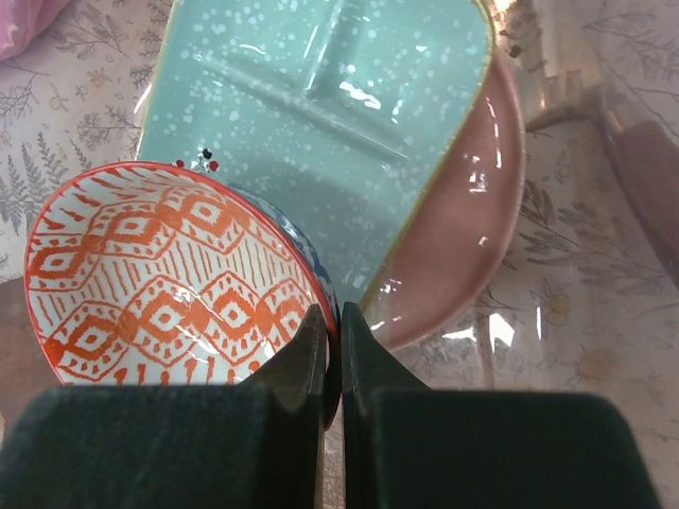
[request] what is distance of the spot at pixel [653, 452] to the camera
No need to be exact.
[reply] 0.22 metres
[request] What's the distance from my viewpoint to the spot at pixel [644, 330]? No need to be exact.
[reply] 0.20 metres
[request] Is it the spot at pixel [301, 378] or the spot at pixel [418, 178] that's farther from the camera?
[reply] the spot at pixel [418, 178]
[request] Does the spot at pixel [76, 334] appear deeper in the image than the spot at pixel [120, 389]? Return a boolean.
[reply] true
